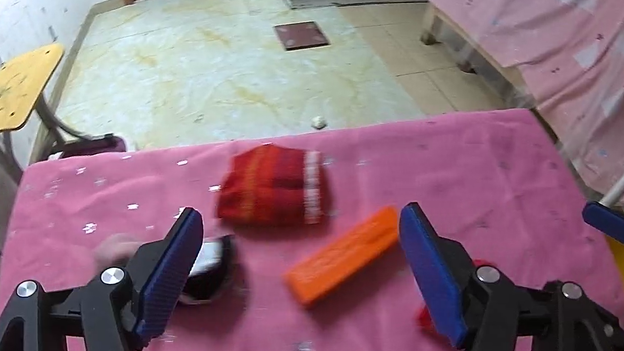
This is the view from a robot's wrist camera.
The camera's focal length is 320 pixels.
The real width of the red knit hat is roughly 8 cm.
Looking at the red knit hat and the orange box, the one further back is the red knit hat.
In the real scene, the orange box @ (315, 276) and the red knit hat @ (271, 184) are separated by 7 cm, point to point.
